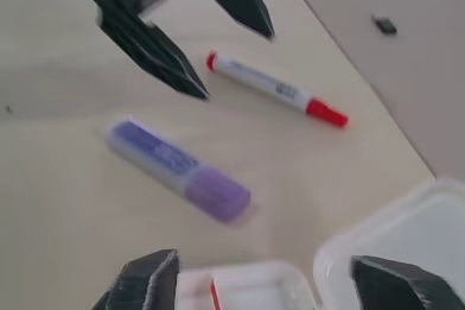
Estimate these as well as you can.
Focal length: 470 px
(1) I need to know which is nearer the camera, the purple highlighter at x=193, y=179 or the red marker at x=301, y=100.
Solution: the purple highlighter
(2) How far apart, point to point, are the red marker at x=301, y=100 and the purple highlighter at x=193, y=179 (metres)? No need to be exact.
Solution: 0.12 m
